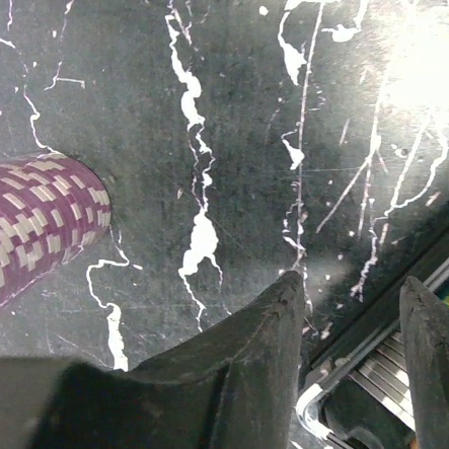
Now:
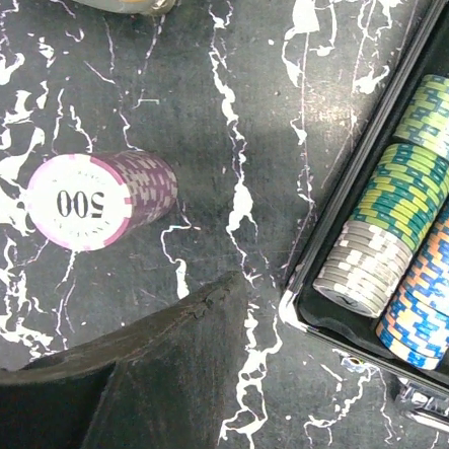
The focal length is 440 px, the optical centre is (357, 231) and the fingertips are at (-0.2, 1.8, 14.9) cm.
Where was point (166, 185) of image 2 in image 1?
[85, 218]
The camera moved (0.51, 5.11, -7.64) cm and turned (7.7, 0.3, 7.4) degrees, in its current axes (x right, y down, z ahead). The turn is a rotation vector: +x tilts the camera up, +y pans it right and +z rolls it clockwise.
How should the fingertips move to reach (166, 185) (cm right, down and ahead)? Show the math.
Same point in image 1: (85, 218)
Lens distortion: small
Corrected for the turn = (85, 218) rotated by (-7.7, -0.3, -7.4) degrees = (83, 313)
Shift in y = 313 − 185 = 128 px
Pixels from centre = 313 − 231 = 82 px
Depth = (focal length × move down − pixels from centre × move ahead) ÷ shift = (440 × 5.11 − 82 × (-7.64)) ÷ 128 = (2248.4 − (-626.48)) ÷ 128 = 2874.88 ÷ 128 = 22.5 cm
Right of the camera = (x − centre x) × depth ÷ focal length = (166 − 357) × 22.5 ÷ 440 = -9.8 cm
Down from the camera = (y − centre y) × depth ÷ focal length = (185 − 231) × 22.5 ÷ 440 = -2.4 cm
From the fingertips = (right, down, depth) − fingertips = (-9.8, -2.4, 22.5) − (-0.2, 1.8, 14.9) = (-9.6, -4.2, 7.6) cm
Would closing now pinch that exact spot? no
